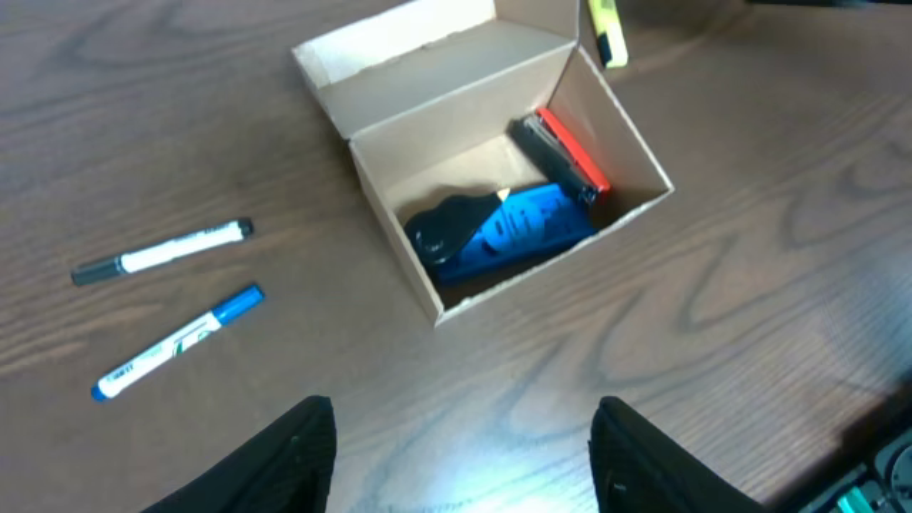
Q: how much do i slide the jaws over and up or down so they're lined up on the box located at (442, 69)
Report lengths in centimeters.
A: 1.4 cm to the left and 4.4 cm up should do it.
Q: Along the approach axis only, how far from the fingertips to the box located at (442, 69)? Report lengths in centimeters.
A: 33.2 cm.
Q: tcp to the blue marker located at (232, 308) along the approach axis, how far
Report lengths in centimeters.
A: The blue marker located at (232, 308) is 23.9 cm ahead.
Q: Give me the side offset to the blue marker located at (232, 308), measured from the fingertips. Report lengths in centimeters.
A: 18.0 cm to the left or so.
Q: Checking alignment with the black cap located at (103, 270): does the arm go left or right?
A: From what I can see, left.
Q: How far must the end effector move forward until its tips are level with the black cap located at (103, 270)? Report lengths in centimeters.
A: Looks like 25.0 cm.
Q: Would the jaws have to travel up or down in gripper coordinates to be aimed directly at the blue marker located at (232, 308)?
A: In gripper coordinates, the vertical direction toward the blue marker located at (232, 308) is down.
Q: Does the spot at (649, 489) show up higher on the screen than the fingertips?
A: No.
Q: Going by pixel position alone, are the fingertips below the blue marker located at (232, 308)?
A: Yes.
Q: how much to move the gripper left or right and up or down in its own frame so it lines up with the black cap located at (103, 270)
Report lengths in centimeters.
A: To center the black cap located at (103, 270) on the tool axis, the gripper moves 28.3 cm to the left and 9.7 cm down.
